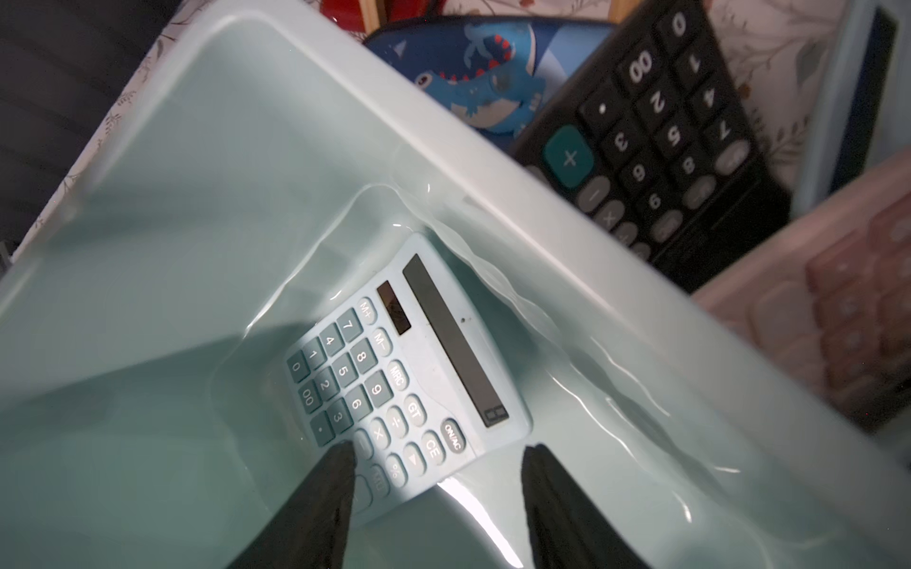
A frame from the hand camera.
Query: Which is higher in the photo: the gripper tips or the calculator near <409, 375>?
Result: the calculator near <409, 375>
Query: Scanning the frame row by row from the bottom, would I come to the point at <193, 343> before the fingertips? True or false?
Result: false
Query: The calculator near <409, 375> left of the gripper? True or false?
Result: true
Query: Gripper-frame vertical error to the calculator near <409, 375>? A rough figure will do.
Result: 0.04 m down
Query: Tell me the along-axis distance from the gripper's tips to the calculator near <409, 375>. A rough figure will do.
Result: 0.08 m
